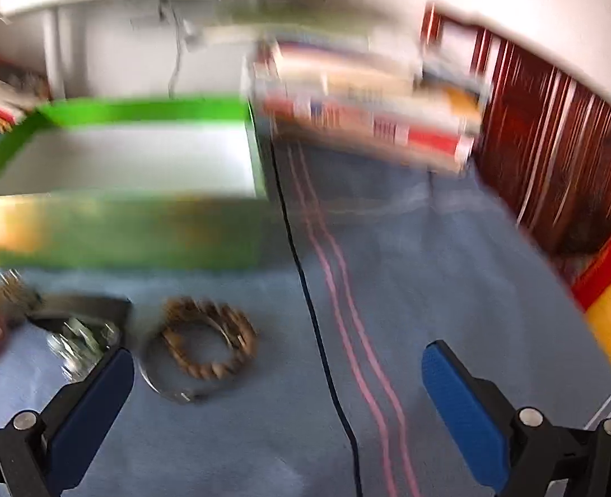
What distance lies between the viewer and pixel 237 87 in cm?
58.6

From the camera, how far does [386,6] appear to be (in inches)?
20.56

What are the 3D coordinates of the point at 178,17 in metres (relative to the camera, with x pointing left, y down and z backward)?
(0.211, -0.399, -0.468)

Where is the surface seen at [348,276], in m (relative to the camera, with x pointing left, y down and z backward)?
(-0.034, 0.023, -0.276)

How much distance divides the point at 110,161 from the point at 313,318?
300mm

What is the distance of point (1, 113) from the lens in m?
0.355

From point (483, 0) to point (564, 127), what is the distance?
1.466ft

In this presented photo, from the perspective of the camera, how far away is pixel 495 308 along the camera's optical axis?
28.4cm

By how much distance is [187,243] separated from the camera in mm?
237

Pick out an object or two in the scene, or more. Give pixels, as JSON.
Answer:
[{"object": "thin metal ring", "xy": [178, 391]}, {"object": "brown bead bracelet", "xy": [209, 337]}, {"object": "thin black cord", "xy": [323, 360]}]

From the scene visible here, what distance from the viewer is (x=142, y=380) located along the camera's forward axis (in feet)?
0.604

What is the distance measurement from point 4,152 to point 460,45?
0.799 m

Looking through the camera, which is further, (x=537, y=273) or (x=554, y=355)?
(x=537, y=273)

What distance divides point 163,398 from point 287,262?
14.6 cm

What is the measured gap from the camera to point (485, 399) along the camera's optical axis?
0.073 metres

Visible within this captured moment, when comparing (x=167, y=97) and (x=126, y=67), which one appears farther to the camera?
(x=126, y=67)

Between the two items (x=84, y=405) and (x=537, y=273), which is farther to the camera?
(x=537, y=273)

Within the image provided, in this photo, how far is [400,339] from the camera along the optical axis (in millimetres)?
243
